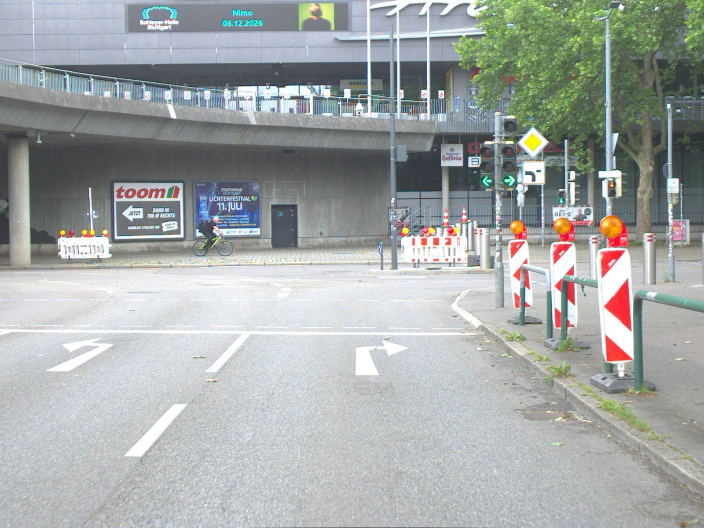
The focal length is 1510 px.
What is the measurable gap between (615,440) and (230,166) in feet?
202

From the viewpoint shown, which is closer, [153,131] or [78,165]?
[153,131]

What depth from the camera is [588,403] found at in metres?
13.3

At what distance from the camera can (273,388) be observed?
575 inches

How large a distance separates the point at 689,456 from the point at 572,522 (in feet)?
6.78

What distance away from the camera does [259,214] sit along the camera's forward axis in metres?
72.8

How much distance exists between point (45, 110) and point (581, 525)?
51.1 m

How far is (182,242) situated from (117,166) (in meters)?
4.85

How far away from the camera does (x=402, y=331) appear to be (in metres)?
22.9

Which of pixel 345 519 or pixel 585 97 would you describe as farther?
pixel 585 97

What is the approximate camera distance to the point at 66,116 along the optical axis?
58426mm

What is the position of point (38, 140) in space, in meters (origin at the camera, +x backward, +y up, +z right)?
(-59.57, 4.85, -12.36)

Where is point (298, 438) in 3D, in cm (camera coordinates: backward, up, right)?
(-1111, -127, -40)

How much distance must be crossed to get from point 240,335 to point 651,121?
4525 centimetres

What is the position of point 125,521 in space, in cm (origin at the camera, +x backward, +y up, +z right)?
(-794, -134, -119)

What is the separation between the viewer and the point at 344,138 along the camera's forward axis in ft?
233

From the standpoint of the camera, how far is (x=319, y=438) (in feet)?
36.6

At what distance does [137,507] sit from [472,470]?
2400mm

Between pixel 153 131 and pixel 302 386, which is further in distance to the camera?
pixel 153 131

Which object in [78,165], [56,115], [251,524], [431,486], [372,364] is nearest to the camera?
[251,524]

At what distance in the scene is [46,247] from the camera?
68.5 meters

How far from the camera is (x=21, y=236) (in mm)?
68465

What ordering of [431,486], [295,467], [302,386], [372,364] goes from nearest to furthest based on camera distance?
[431,486] < [295,467] < [302,386] < [372,364]
